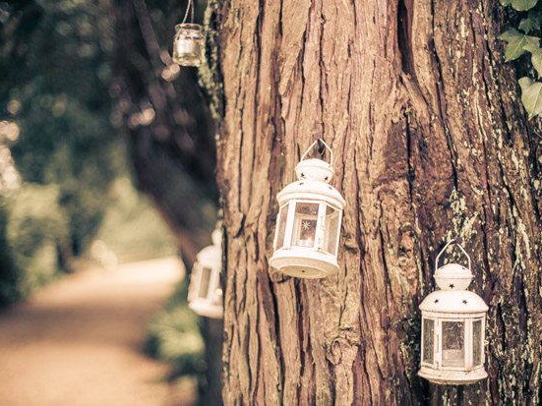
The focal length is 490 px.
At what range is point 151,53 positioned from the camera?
5.72m

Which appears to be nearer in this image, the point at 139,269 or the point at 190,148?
the point at 190,148

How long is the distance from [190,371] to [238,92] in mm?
7026

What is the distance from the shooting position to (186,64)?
2.45m

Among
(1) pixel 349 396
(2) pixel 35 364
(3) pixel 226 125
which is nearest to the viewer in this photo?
(1) pixel 349 396

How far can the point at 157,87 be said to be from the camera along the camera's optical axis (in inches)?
228

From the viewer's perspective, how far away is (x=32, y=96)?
6596 millimetres

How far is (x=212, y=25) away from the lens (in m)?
2.34

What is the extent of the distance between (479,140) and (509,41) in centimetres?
44

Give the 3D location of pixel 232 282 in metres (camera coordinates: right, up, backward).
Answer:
(-0.17, -0.35, -2.21)

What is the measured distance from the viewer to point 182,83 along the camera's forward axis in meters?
5.54

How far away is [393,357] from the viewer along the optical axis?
6.07ft

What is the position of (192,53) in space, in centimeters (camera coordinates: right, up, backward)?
(-37, 71, -235)

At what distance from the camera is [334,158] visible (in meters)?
1.91

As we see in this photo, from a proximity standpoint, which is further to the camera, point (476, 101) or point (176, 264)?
point (176, 264)

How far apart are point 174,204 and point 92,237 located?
12.3 meters

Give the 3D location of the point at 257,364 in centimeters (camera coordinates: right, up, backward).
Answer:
(-6, -68, -209)

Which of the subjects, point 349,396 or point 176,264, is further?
point 176,264

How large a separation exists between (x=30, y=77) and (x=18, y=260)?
24.0 feet

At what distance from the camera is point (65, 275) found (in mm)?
15420

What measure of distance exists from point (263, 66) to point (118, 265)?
63.1 feet

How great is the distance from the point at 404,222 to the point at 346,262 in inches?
10.7

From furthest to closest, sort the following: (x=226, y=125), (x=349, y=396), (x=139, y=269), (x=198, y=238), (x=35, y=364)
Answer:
(x=139, y=269)
(x=35, y=364)
(x=198, y=238)
(x=226, y=125)
(x=349, y=396)
